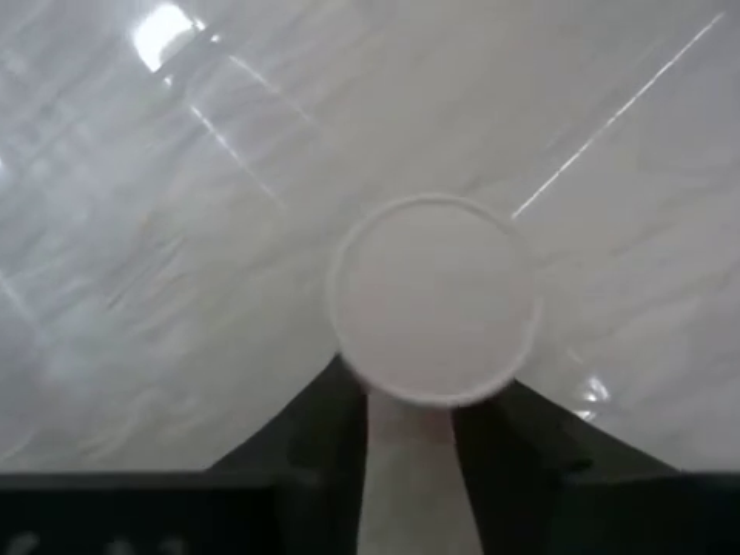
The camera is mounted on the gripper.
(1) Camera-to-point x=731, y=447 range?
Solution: 11.1cm
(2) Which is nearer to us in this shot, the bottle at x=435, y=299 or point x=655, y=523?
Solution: Point x=655, y=523
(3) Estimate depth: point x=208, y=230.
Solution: 14.0cm
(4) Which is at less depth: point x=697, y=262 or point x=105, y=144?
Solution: Point x=697, y=262
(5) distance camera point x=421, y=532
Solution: 11.3cm
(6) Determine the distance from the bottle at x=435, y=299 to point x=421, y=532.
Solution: 6.6cm
